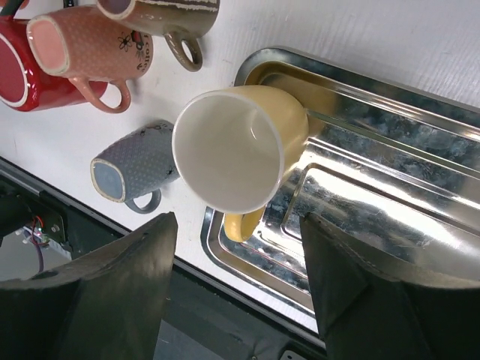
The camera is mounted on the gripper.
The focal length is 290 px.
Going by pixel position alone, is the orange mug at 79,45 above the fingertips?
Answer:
Yes.
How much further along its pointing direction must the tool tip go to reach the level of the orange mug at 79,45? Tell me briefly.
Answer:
149 millimetres or so.
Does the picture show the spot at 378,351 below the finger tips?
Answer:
Yes.
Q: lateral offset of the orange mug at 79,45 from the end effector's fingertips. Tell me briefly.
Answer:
Approximately 127 millimetres left.
